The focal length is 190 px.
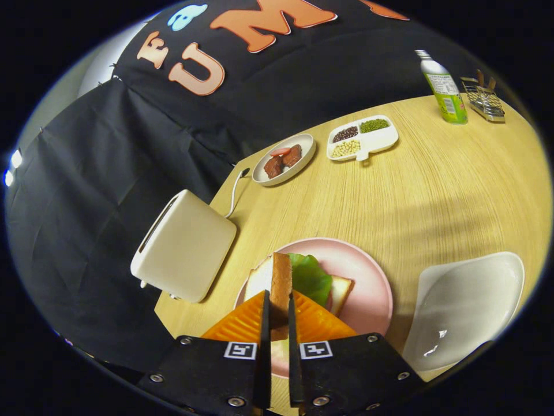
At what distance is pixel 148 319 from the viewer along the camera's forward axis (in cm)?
63.9

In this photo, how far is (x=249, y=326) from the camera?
0.275 ft

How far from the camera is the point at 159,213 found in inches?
34.35

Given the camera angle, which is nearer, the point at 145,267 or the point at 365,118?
the point at 145,267

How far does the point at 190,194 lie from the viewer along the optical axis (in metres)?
0.34

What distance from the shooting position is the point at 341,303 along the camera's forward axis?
159mm

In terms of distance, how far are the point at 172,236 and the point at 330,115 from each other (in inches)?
26.19

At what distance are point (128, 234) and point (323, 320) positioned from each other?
3.292 feet

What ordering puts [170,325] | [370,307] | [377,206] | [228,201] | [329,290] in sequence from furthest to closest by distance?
[228,201], [170,325], [377,206], [329,290], [370,307]

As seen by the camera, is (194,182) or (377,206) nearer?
(377,206)

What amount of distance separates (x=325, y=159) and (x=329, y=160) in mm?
17

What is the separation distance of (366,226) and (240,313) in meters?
0.19

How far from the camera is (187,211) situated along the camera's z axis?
1.064 feet

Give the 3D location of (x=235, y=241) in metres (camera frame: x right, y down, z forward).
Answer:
(-0.092, 0.083, 0.401)

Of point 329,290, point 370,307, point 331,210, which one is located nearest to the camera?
point 370,307

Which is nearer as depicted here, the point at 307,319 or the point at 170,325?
the point at 307,319

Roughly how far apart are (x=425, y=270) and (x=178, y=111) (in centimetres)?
126.4

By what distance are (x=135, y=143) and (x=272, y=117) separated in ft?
2.66

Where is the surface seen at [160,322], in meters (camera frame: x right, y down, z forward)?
(-0.619, 0.677, 0.675)

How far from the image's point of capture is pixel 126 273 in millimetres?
659

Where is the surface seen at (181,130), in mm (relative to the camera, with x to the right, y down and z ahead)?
(-571, -539, 945)

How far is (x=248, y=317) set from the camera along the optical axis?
0.09 meters

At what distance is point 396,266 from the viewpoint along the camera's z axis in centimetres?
16.2
